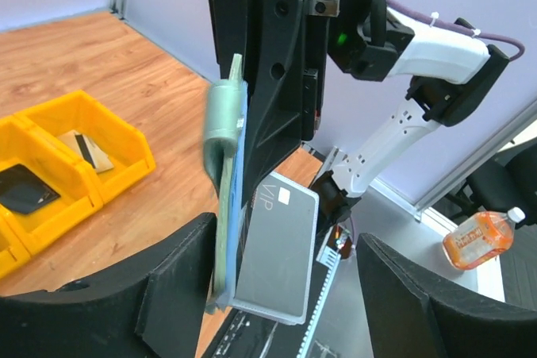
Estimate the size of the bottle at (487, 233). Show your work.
True size ≈ 20.2 cm
Edges: (446, 256), (524, 214)
Apparent size = √((524 − 446)² + (256 − 214)²) = 89 px
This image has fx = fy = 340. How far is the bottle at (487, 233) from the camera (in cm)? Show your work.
Distance from the camera = focal length × true size ÷ apparent size = 340 × 20.2 ÷ 89 = 77.2 cm
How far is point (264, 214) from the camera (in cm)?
22.0
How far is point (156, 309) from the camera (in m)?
0.065
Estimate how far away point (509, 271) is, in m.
2.507
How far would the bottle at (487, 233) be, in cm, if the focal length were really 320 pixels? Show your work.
Distance from the camera = focal length × true size ÷ apparent size = 320 × 20.2 ÷ 89 = 72.6 cm
